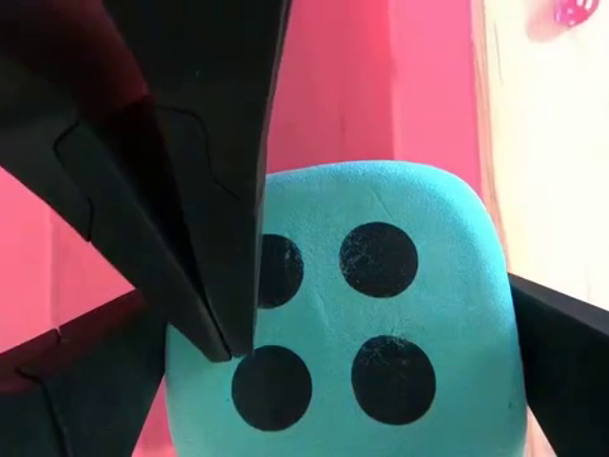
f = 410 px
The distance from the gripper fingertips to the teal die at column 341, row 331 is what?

25 millimeters

